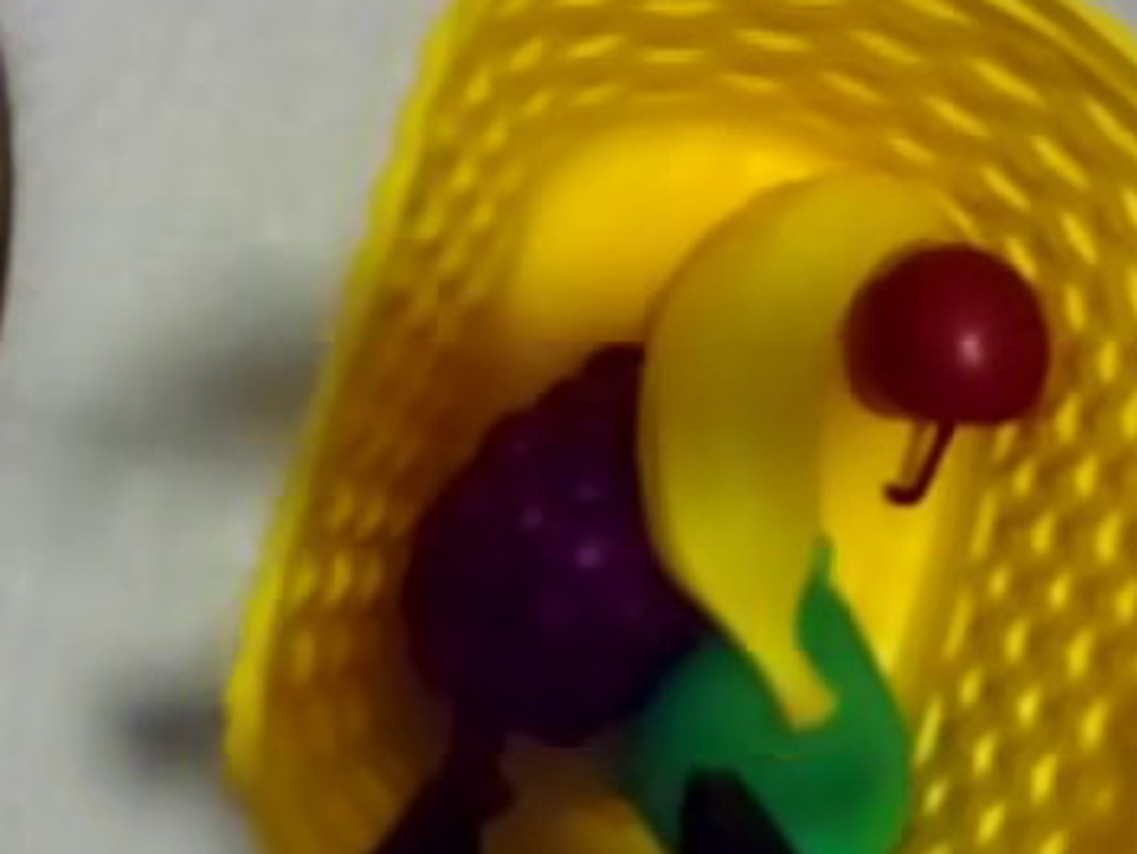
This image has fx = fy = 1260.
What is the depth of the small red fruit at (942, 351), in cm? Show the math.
Real size ≈ 4.7 cm
Endpoints: (874, 404), (1030, 284)
Size in the image = √((1030 − 874)² + (404 − 284)²) = 197 px
Distance from the camera = focal length × real size / size in the image = 1260 × 4.7 / 197 = 30.1 cm
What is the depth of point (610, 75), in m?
0.275
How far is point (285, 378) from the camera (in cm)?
29.1
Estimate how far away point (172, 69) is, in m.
0.286
